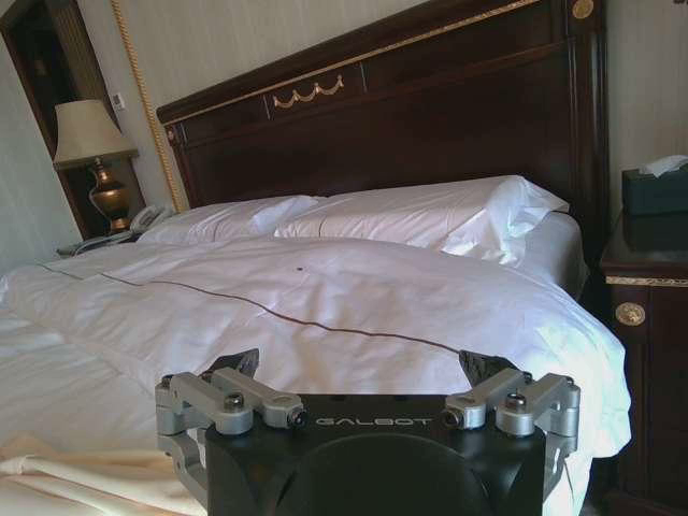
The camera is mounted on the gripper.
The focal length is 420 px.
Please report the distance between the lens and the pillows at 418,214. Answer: Approximately 1.010 m
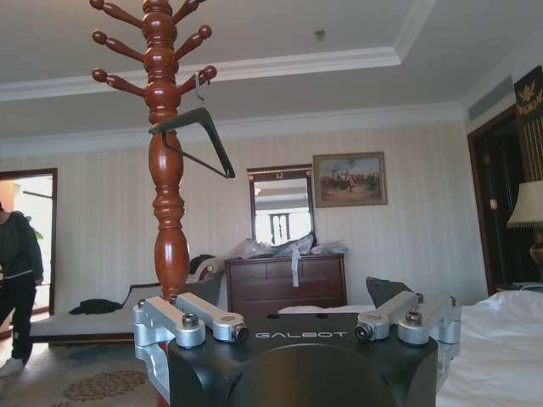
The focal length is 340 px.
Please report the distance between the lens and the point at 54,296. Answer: Approximately 3.888 m
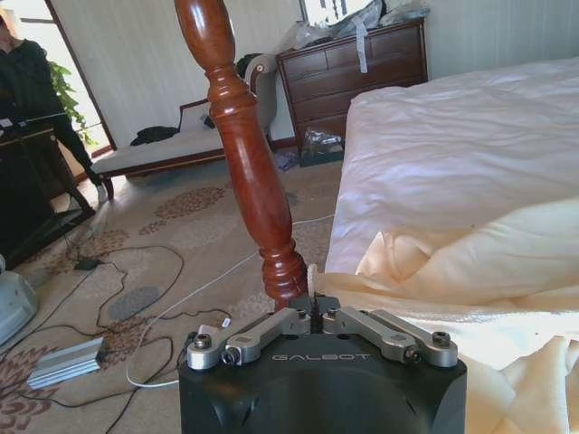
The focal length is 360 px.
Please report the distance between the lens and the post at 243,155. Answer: Approximately 0.646 m
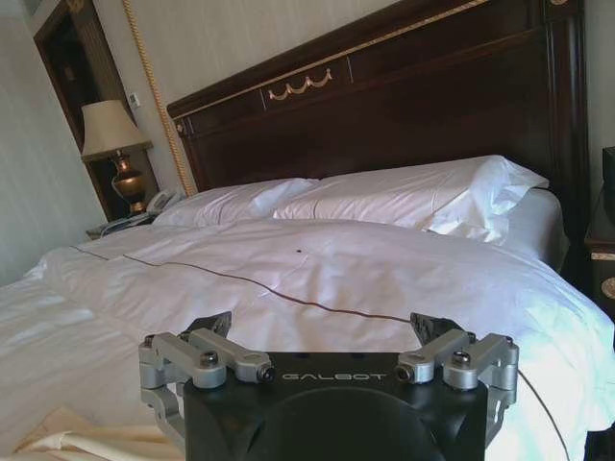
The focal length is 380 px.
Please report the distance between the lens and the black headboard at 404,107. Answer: Approximately 1.311 m
